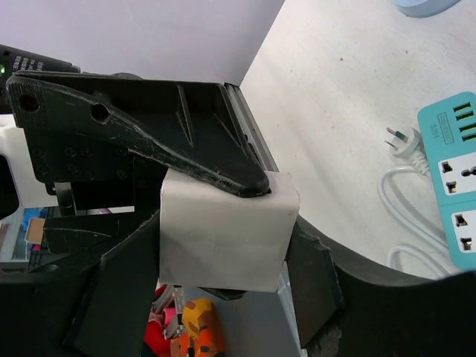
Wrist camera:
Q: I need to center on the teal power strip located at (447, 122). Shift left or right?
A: Right
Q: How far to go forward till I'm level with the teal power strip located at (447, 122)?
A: 13.4 centimetres
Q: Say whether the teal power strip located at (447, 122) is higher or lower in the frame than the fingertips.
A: Higher
